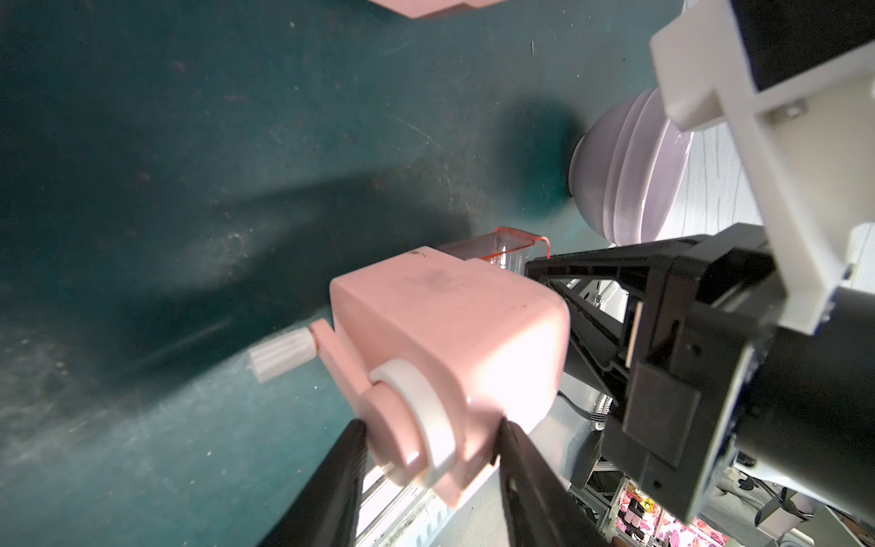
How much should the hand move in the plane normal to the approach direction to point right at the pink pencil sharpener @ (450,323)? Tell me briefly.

Move 0.5 centimeters to the right and 3.1 centimeters up.

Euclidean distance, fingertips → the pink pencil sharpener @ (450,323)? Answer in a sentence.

The distance from the fingertips to the pink pencil sharpener @ (450,323) is 3.5 centimeters.

